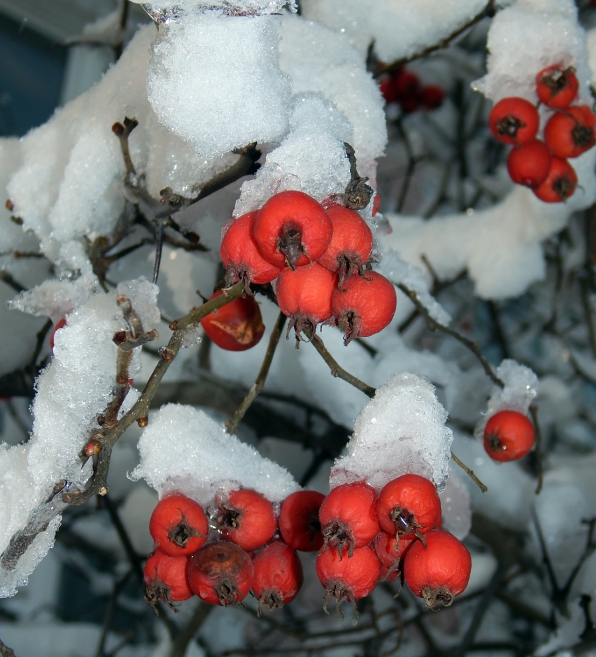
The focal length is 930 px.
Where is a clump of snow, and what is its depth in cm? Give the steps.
Pixel: (203, 458)
Edges: (140, 439), (298, 489)
Size in the image = sqrt((298 - 140)^2 + (489 - 439)^2) = 166 px
True size ≈ 2.8 cm
Depth = focal length * true size / size in the image = 930 * 2.8 / 166 = 15.7 cm
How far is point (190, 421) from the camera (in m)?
0.160
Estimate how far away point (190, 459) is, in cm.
15.5
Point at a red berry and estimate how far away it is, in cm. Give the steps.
Pixel: (438, 568)
Edges: (430, 608), (444, 531)
Size in the image = sqrt((444 - 430)^2 + (608 - 531)^2) = 78 px
True size ≈ 1.2 cm
Depth = focal length * true size / size in the image = 930 * 1.2 / 78 = 14.3 cm
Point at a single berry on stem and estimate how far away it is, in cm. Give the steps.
Pixel: (221, 573)
Edges: (188, 564), (252, 583)
Size in the image = sqrt((252 - 188)^2 + (583 - 564)^2) = 67 px
True size ≈ 1.1 cm
Depth = focal length * true size / size in the image = 930 * 1.1 / 67 = 15.3 cm
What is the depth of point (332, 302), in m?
0.135
